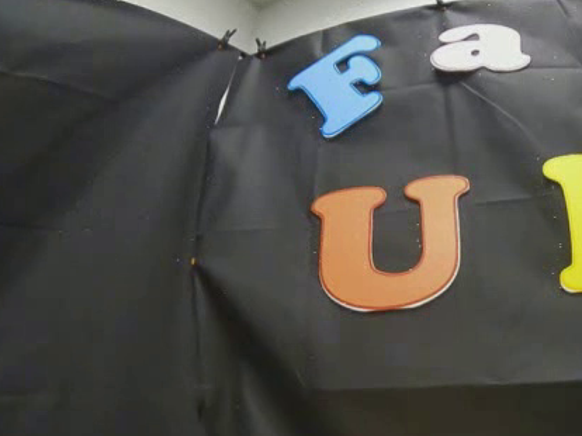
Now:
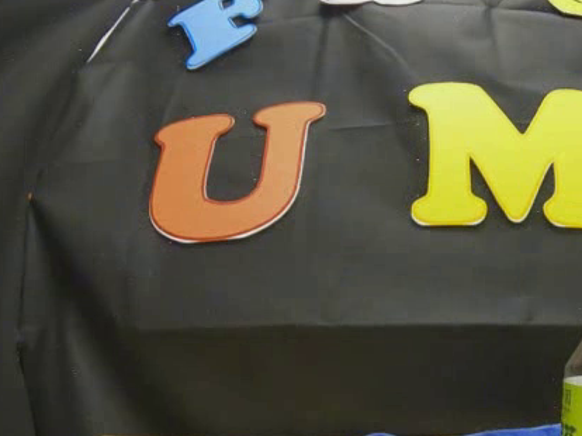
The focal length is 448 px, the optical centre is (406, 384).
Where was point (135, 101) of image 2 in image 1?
[278, 167]
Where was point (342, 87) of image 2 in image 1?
[478, 159]
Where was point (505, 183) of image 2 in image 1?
out of view
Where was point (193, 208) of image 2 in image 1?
[364, 279]
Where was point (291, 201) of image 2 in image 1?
[455, 273]
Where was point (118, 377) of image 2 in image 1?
[298, 431]
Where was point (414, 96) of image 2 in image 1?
[546, 169]
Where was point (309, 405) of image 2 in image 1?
out of view
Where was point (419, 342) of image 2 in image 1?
[578, 394]
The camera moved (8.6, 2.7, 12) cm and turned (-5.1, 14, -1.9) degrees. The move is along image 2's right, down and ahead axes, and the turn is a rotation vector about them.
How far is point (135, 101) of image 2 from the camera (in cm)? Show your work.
Same point in image 1: (278, 167)
Lens distortion: too large to triangulate
Depth by eye ~ 58.6 cm
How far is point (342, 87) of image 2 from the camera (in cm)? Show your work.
Same point in image 1: (478, 159)
Lens distortion: too large to triangulate
Depth by eye ~ 61.5 cm
